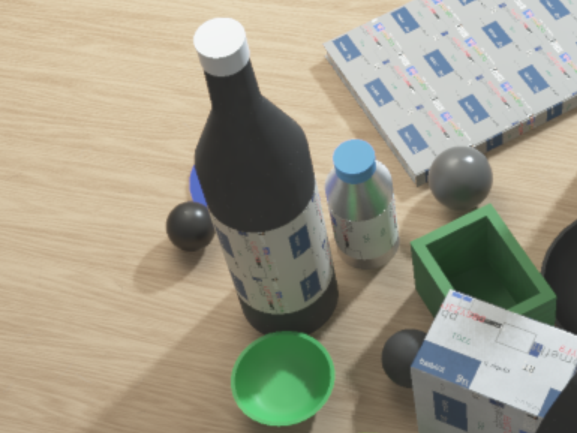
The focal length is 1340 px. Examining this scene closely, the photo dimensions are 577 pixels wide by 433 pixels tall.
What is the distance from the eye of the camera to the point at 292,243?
0.906 metres

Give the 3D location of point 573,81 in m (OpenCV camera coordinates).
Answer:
(0.231, -0.109, 1.085)

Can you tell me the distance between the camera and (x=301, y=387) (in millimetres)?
980

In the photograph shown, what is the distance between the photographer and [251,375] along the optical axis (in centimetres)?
98.6

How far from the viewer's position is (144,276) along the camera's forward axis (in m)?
1.057

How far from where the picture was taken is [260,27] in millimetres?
1184

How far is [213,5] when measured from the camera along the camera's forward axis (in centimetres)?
120.6

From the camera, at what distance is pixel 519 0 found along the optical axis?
3.738 feet

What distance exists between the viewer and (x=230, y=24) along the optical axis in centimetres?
78.5

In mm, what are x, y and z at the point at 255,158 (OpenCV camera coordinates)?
(-21, -36, 838)

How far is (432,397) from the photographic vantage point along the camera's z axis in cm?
83.0

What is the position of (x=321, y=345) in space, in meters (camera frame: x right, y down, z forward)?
(0.024, 0.094, 0.978)
